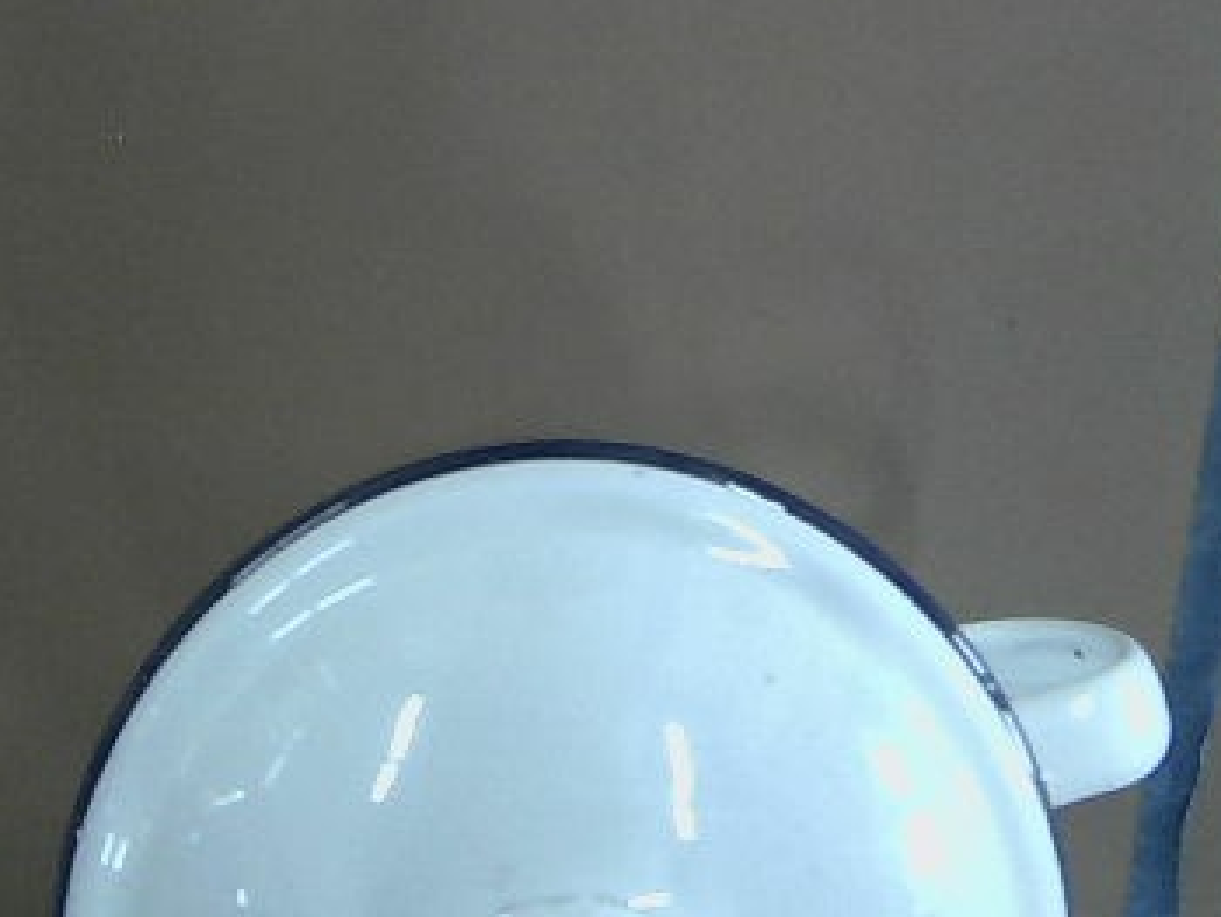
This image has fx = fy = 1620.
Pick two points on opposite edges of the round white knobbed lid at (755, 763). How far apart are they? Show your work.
Actual size ≈ 13.4 cm
Opposite edges: (92, 763), (1156, 763)
Size in the image = 1156 − 92 = 1064 px
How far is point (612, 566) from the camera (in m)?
0.18
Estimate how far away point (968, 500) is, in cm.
27.9
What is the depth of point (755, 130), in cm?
28.1
